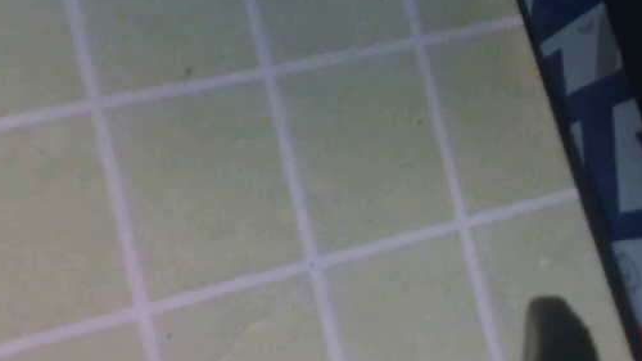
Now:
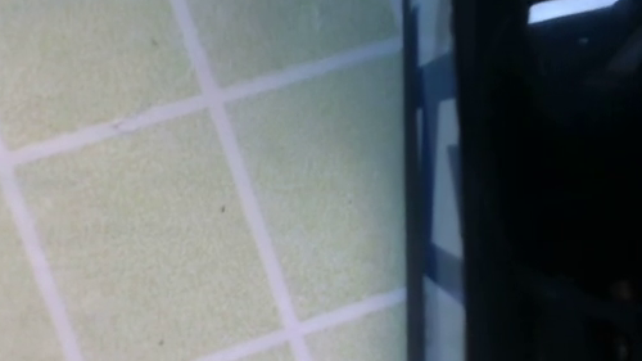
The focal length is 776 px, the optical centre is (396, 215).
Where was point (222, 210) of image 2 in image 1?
[419, 123]
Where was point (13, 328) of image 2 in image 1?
[262, 197]
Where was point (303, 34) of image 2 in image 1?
[483, 3]
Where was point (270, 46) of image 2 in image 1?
[460, 9]
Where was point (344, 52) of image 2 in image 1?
[511, 19]
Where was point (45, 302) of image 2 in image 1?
[288, 180]
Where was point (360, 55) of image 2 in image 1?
[522, 23]
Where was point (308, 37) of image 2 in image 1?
[487, 6]
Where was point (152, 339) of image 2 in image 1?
[362, 217]
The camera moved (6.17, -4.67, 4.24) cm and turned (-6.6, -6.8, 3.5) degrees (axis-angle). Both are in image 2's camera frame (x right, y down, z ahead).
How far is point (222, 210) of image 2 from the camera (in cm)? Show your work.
Same point in image 1: (419, 123)
Lens distortion: small
Corrected for the turn = (419, 123) rotated by (6.6, 6.8, -3.5) degrees = (505, 25)
Shift in x = 505 - 222 = 283 px
Pixels from centre = 505 - 396 = 109 px
Depth = (focal length * move right - pixels from centre * move ahead) / shift = (776 * 6.17 - 109 * 4.24) / 283 = (4787.92 - 462.16) / 283 = 4325.76 / 283 = 15.3 cm
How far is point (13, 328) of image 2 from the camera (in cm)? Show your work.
Same point in image 1: (262, 197)
Lens distortion: small
Corrected for the turn = (262, 197) rotated by (6.6, 6.8, -3.5) degrees = (351, 113)
Shift in x = 351 - 13 = 338 px
Pixels from centre = 351 - 396 = -45 px
Depth = (focal length * move right - pixels from centre * move ahead) / shift = (776 * 6.17 - (-45) * 4.24) / 338 = (4787.92 - (-190.8)) / 338 = 4978.72 / 338 = 14.7 cm
